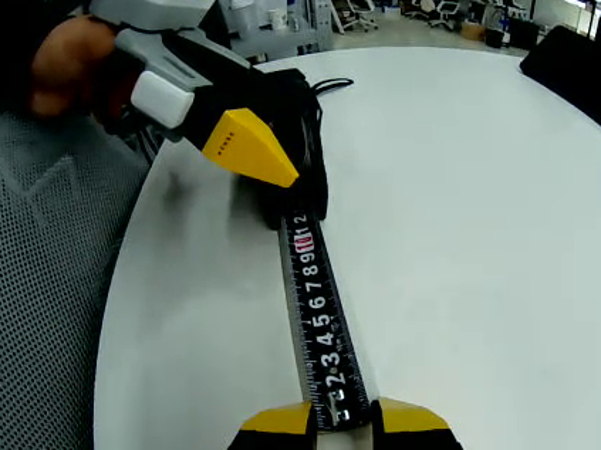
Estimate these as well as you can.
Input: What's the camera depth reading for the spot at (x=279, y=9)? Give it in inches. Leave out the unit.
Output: 36.1
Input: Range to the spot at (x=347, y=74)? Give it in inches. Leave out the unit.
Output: 15.1
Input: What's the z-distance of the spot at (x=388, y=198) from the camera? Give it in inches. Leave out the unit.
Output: 7.9
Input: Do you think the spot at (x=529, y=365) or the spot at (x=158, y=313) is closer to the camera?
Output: spot at (x=529, y=365)
